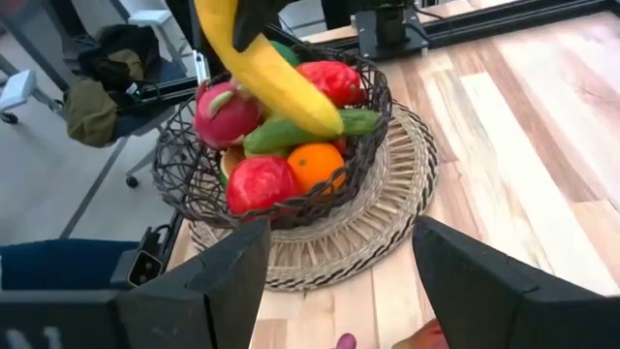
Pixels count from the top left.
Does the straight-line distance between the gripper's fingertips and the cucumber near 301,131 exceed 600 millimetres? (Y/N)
N
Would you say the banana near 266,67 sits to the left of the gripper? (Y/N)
Y
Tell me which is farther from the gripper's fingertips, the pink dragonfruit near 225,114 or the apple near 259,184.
the pink dragonfruit
